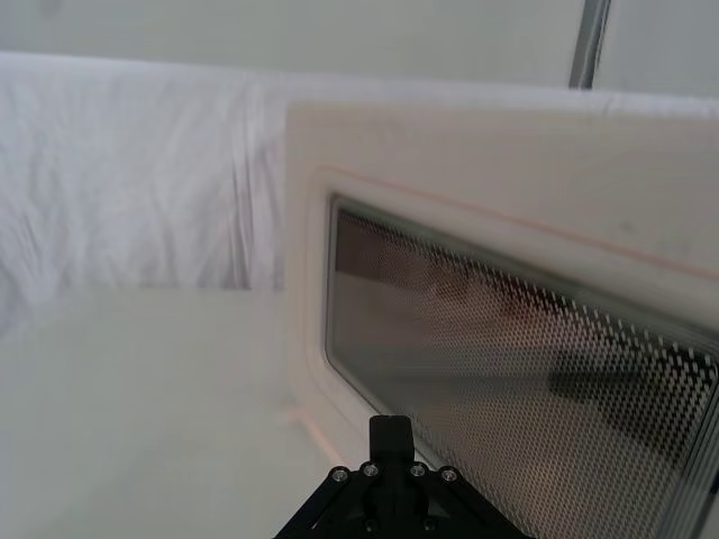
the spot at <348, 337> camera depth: 29.3 cm
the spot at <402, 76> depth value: 85.3 cm
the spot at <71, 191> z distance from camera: 63.6 cm
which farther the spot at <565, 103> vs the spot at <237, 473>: The spot at <565, 103>
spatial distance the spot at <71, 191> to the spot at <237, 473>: 52.5 cm
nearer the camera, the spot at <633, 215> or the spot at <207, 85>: The spot at <633, 215>
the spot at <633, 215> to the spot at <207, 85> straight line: 60.9 cm
